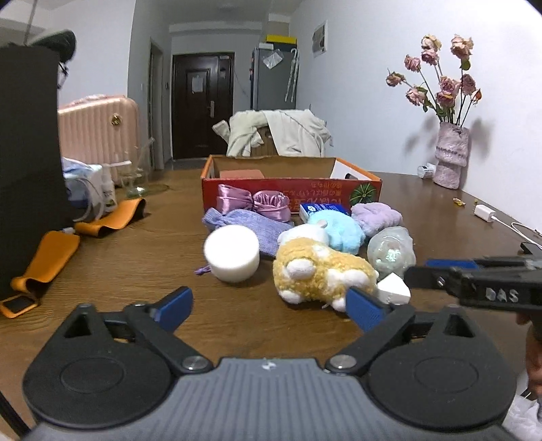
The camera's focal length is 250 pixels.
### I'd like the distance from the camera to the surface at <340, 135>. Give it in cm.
185.8

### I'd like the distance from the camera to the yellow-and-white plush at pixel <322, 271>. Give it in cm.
21.8

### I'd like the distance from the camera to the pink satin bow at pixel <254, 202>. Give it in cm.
38.8

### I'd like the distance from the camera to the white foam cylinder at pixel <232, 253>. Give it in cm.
25.8

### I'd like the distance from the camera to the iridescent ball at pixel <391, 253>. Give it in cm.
25.4

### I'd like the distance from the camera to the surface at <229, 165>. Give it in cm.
60.0

